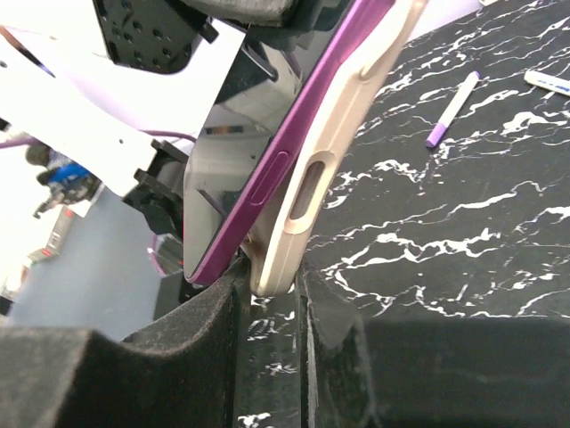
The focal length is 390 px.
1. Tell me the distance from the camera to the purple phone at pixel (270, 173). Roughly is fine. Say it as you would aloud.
nine centimetres
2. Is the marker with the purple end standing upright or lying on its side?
It is lying on its side on the table.
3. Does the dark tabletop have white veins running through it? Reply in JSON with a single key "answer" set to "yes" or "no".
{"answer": "yes"}
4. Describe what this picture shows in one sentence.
A black gripper holds a pale cream phone case beside a purple-edged phone, above a dark marble-patterned table with markers on it and blurry objects in the background.
